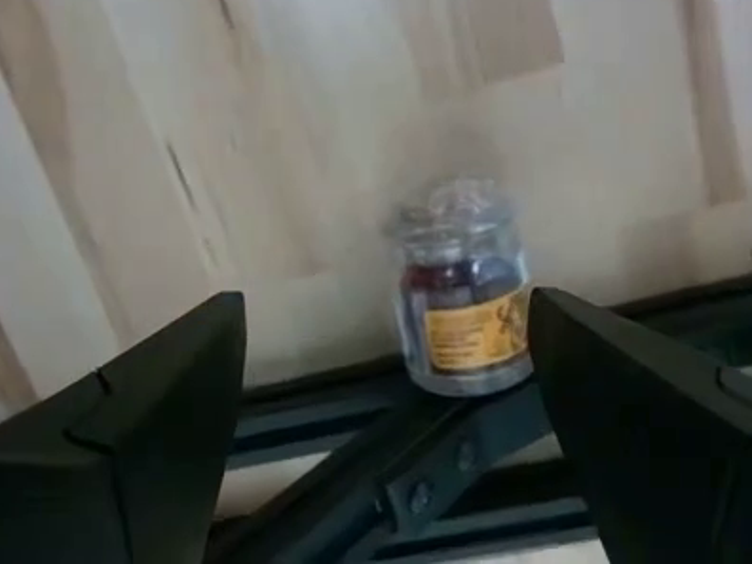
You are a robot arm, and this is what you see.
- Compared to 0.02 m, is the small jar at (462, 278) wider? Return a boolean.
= true
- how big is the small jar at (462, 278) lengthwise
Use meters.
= 0.067
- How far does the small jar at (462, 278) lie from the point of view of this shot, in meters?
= 0.172
